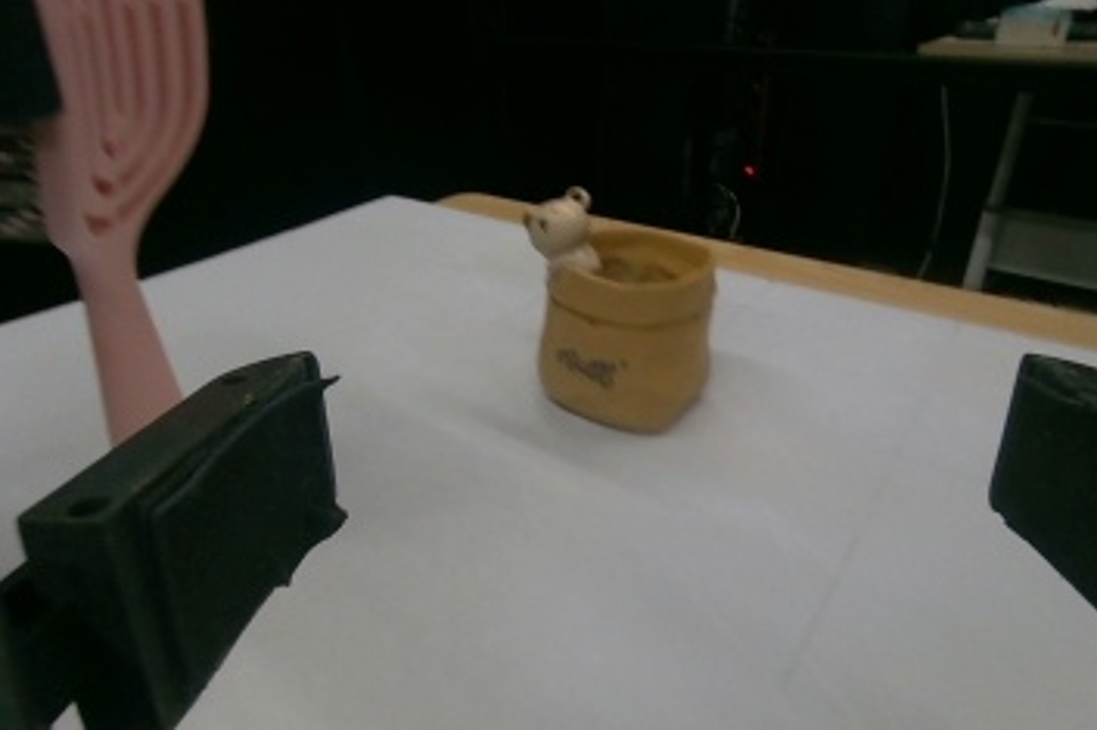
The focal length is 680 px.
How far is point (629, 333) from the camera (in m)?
0.294
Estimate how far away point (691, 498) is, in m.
0.279
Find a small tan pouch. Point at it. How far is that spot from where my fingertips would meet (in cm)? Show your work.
Where the fingertips would meet: at (658, 396), depth ≈ 11.2 cm
Small tan pouch: at (626, 333), depth ≈ 29.4 cm
Forward = object depth − fingertip depth = 29.4 − 11.2 = 18.2 cm
Right of the fingertips ≈ 0.0 cm
Down from the fingertips ≈ -1.6 cm
Straight-line distance = √(forward² + right² + down²) = √(18.2² + 0.0² + (-1.6)²) = 18.3 cm
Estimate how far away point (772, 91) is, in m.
1.949
